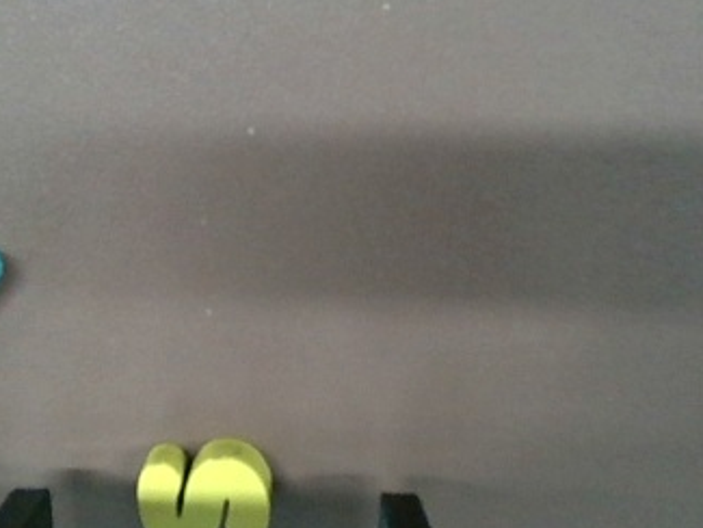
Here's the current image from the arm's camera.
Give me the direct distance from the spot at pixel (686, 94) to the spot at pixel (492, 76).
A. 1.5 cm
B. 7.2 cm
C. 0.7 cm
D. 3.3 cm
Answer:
D.
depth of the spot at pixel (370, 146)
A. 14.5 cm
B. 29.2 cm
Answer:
A.
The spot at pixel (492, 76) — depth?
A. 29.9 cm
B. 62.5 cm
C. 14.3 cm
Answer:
C.
